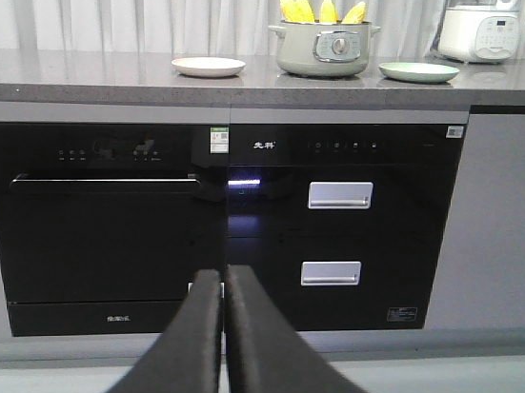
Operator: Estimate the real-world distance between the corn located at (355, 15) and the pot located at (312, 49). Answer in inches. Number only.
Robot: 7.8
Operator: Tell me the distance from the viewpoint to the corn located at (355, 15). Answer in inches. Number only.
Robot: 49.7
Operator: Please tell me the depth of the pot as seen from the camera. Answer in inches. Number only.
Robot: 46.0
